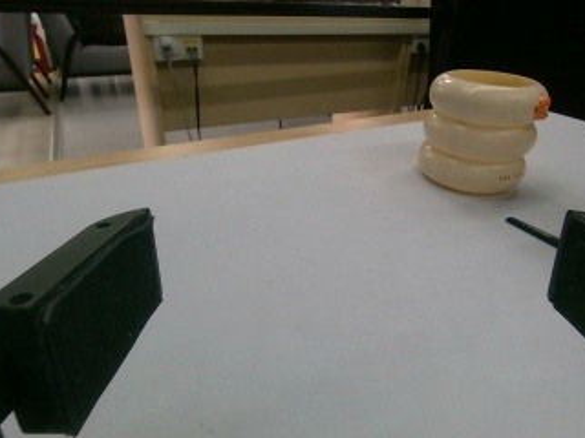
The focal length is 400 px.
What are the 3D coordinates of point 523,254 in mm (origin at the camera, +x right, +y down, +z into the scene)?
(172, 27, 285)

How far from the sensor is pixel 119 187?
369mm

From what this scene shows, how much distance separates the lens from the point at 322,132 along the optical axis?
1.925 feet

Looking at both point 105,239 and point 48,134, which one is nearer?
point 105,239

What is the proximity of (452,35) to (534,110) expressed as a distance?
4.427 feet

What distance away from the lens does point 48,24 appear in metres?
3.23

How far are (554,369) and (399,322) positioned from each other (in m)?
0.08

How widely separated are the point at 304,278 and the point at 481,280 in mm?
119

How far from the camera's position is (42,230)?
30.2 cm

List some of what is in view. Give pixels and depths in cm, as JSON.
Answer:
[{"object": "wooden desk", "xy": [291, 70], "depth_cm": 169.9}]

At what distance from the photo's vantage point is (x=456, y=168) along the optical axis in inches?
14.14

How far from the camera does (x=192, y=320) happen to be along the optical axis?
8.91 inches

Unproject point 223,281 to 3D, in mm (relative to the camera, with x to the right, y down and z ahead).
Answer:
(-43, 40, 255)

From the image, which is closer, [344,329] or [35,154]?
[344,329]

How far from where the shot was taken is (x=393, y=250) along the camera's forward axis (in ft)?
0.94

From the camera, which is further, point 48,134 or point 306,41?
point 48,134

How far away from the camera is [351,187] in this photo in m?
0.38

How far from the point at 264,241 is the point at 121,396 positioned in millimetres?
141
